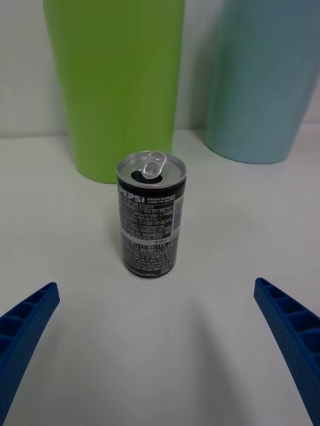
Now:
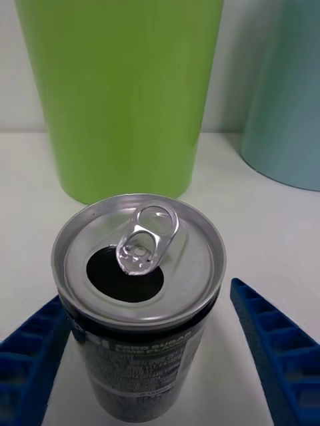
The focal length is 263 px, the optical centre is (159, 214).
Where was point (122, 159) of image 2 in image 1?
[124, 145]
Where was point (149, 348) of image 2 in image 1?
[160, 199]
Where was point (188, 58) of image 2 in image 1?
[163, 79]
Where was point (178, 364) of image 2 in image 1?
[171, 220]
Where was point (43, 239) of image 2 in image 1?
[74, 202]
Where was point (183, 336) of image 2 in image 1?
[172, 196]
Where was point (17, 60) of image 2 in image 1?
[33, 81]
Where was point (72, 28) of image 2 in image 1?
[94, 66]
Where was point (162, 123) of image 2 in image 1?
[149, 120]
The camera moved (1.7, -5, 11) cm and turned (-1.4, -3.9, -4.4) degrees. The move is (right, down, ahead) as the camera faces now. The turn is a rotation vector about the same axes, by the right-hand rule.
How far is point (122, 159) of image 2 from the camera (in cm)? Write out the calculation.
In image 1: (124, 145)
Lens distortion: small
Without the rotation = (124, 145) rotated by (1.4, 3.9, 4.4) degrees = (148, 137)
Parallax in x = 148 - 122 = 26 px
Pixels from centre = 148 - 159 = -11 px
Depth = (focal length · move right - pixels from centre · move ahead) / parallax = (263 · 1.7 - (-11) · 11) / 26 = (447.1 - (-121)) / 26 = 568.1 / 26 = 21.9 cm
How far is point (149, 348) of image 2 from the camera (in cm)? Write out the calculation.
In image 1: (160, 199)
Lens distortion: small
Without the rotation = (160, 199) rotated by (1.4, 3.9, 4.4) degrees = (179, 193)
Parallax in y = 193 - 348 = -155 px
Pixels from centre = 193 - 214 = -21 px
Depth = (focal length · move down - pixels from centre · move ahead) / parallax = (263 · (-5) - (-21) · 11) / (-155) = (-1315 - (-231)) / (-155) = -1084 / (-155) = 7.0 cm
